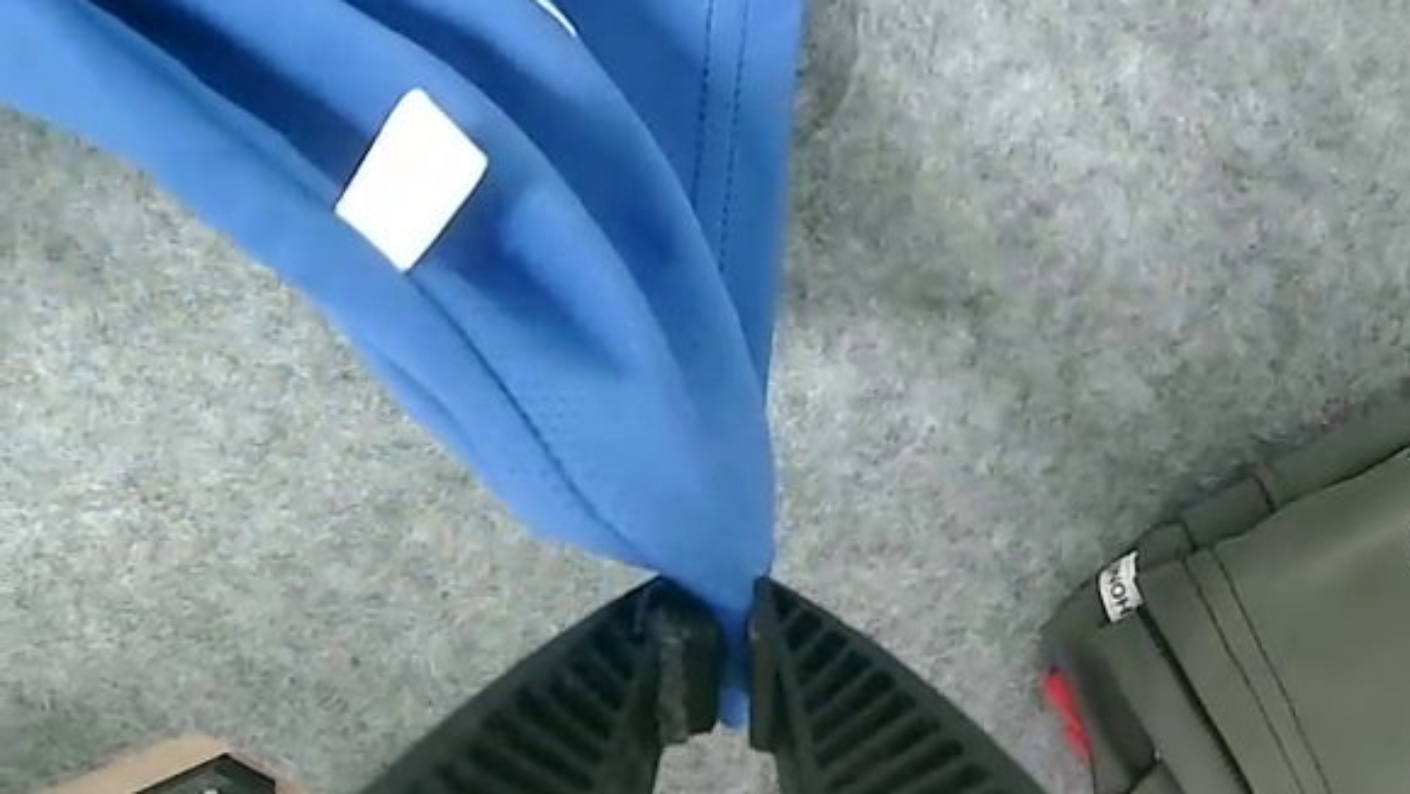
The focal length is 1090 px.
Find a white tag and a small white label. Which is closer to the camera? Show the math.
White tag: pixel (420, 169), depth ≈ 15.8 cm
Small white label: pixel (1116, 583), depth ≈ 24.9 cm
Depths: 15.8 < 24.9
Answer: white tag
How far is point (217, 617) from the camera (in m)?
0.24
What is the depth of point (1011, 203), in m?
0.24
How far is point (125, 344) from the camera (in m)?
0.23
